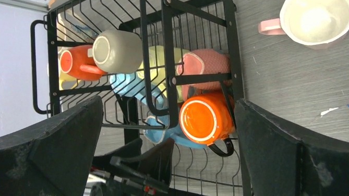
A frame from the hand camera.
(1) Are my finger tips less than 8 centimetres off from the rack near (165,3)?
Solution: no
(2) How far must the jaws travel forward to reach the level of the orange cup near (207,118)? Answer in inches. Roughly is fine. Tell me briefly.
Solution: The axial distance from the jaws to the orange cup near (207,118) is 4 inches.
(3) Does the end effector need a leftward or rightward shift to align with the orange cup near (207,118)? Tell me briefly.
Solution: The lateral correction needed for the orange cup near (207,118) is to the right.
